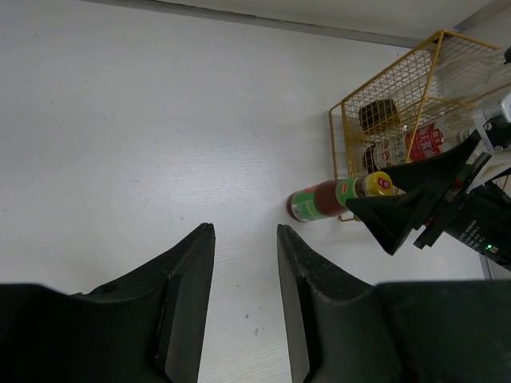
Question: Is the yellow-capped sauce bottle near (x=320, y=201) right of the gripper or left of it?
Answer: Right, judging by the image.

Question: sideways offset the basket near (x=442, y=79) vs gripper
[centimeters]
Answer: It's 27 cm right.

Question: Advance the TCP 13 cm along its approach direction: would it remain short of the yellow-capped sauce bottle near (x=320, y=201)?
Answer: yep

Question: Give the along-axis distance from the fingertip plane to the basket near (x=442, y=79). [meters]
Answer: About 0.33 m along the axis.

